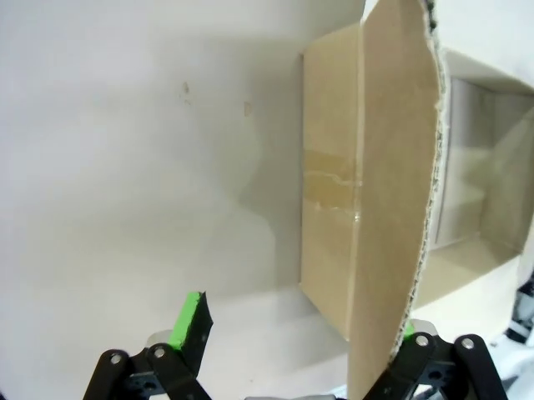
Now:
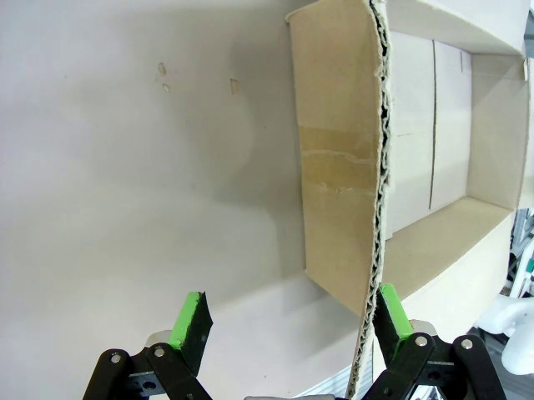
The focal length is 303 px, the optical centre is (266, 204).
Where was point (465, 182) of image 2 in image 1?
[478, 221]
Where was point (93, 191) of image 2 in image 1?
[116, 183]
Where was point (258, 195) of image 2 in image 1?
[260, 207]
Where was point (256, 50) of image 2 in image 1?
[271, 77]
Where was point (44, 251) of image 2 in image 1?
[67, 227]
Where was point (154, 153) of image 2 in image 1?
[172, 159]
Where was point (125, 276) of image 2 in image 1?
[133, 261]
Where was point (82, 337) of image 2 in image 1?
[86, 308]
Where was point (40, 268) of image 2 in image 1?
[61, 241]
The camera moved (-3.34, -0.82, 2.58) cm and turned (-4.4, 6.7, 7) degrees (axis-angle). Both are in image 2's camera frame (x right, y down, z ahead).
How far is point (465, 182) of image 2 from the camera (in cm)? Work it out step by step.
Match in image 1: (478, 221)
Lens distortion: too large to triangulate
Depth: about 44.0 cm
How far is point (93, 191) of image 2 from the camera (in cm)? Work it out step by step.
Match in image 1: (116, 183)
Lens distortion: too large to triangulate
Depth: about 19.6 cm
